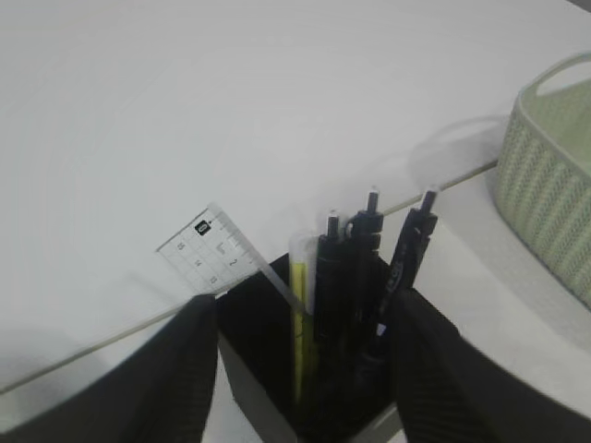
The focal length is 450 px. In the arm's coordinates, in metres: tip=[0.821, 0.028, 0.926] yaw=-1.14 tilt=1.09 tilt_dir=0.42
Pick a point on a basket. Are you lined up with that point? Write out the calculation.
Basket: pixel (542, 193)
Where the gripper would land, going straight down: (298, 400)
Offset right in the picture ≈ 0.153 m
Offset up in the picture ≈ 0.141 m
Picture right, in the arm's axes = (cos(yaw), sin(yaw)) = (cos(-1.14), sin(-1.14)) = (0.418, -0.909)
Picture up, in the arm's axes = (-sin(yaw), cos(yaw)) = (0.909, 0.418)
Move = offset right · picture right + offset up · picture up = 0.153 · (0.418, -0.909) + 0.141 · (0.909, 0.418) = (0.192, -0.080) m
New position = tip + move = (0.821, 0.028) + (0.192, -0.080) = (1.013, -0.052) m
Length of the move = √(0.192² + (-0.080)²) = 0.208 m
Lined up (within 0.02 m)? 0.208 ≥ 0.02, so no
